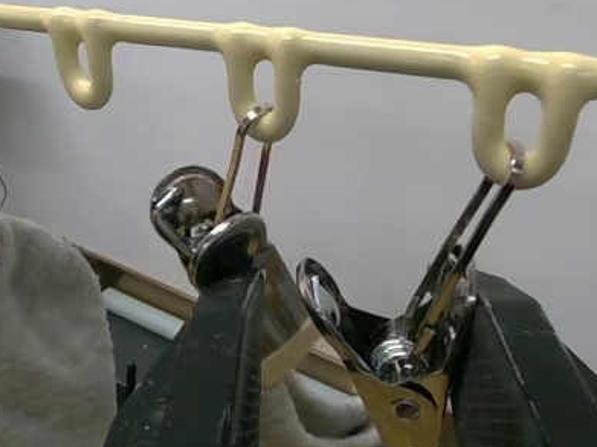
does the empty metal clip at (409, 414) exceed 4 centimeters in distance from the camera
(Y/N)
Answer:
Y.
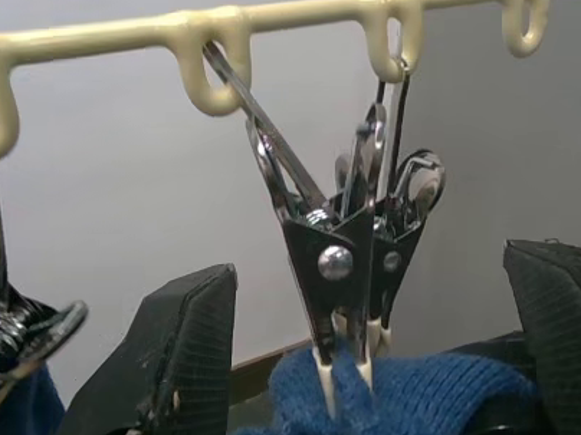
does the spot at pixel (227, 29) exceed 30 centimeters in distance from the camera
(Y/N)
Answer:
N.
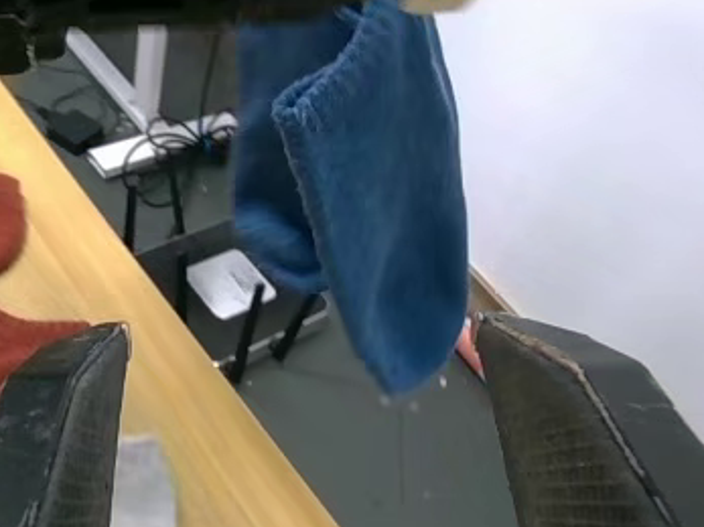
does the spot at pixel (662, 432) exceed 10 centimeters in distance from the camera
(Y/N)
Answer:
N.
